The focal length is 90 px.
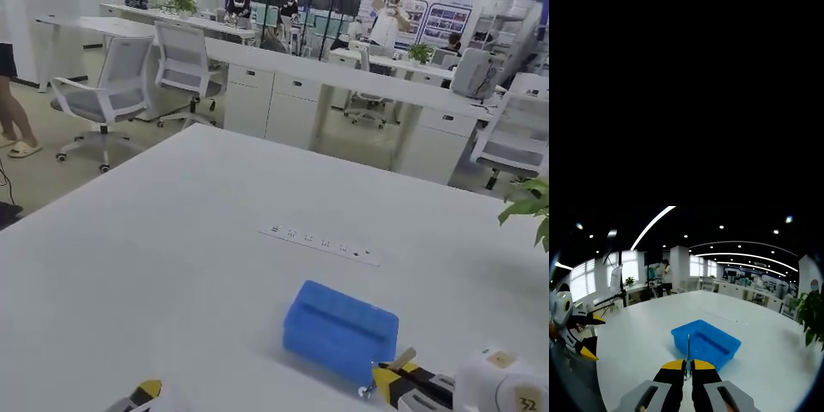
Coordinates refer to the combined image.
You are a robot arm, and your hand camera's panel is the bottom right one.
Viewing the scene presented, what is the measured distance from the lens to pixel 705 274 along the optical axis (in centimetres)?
531.8

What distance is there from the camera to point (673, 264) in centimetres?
377.7

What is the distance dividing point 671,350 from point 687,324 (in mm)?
93

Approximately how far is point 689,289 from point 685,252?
2.48 metres

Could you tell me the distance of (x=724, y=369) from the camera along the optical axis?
0.19 meters

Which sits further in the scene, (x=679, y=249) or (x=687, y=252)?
(x=687, y=252)

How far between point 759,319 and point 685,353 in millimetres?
507

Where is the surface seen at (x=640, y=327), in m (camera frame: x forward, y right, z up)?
(0.360, -0.207, -0.047)

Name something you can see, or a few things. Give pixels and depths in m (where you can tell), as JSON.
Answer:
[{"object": "blue container", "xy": [705, 341], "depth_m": 0.287}, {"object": "tweezers", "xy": [688, 347]}]

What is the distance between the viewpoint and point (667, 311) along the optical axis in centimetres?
51.2

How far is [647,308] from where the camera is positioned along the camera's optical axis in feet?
1.83

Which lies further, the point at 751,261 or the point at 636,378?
the point at 751,261

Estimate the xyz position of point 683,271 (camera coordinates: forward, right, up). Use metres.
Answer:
(3.948, -0.201, 2.146)

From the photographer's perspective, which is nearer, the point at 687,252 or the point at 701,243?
the point at 701,243

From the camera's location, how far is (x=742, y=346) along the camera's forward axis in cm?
25.8

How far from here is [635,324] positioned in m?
0.38

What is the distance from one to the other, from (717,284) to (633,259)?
386.4 cm

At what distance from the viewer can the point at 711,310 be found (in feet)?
1.78
